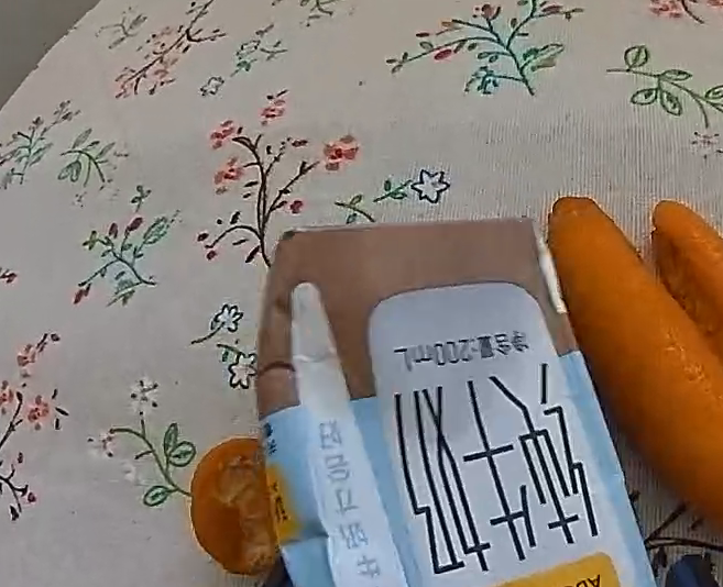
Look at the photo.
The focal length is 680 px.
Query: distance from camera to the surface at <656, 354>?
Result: roughly 11.6 cm
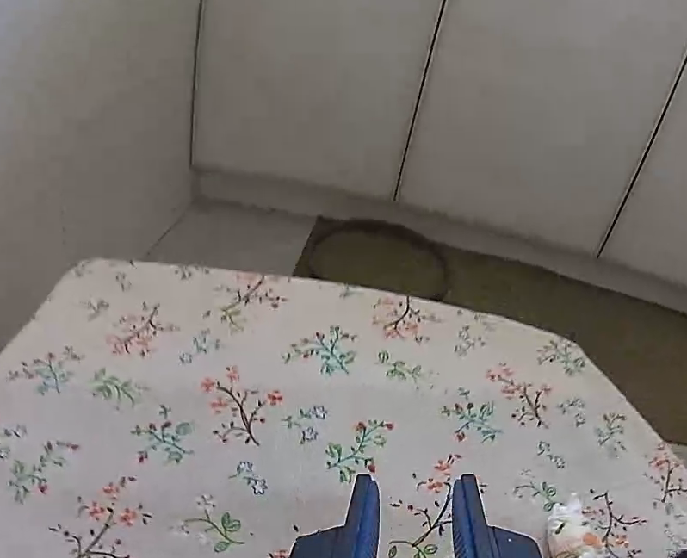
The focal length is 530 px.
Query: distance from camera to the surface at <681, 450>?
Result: roughly 68.1 cm
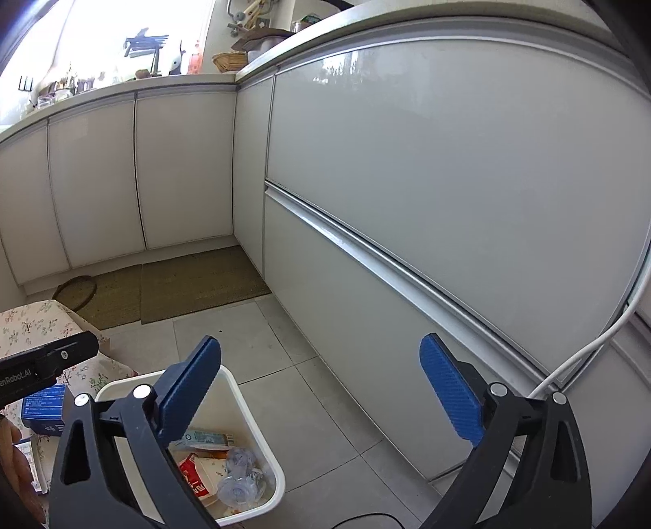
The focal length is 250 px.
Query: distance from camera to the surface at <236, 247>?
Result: roughly 112.6 cm
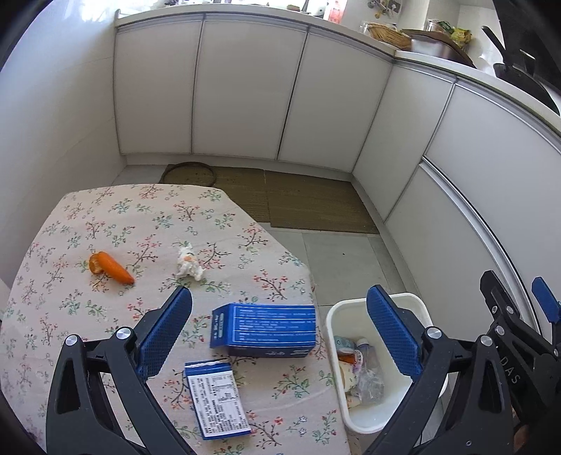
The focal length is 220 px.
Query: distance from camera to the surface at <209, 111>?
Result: roughly 77.2 cm
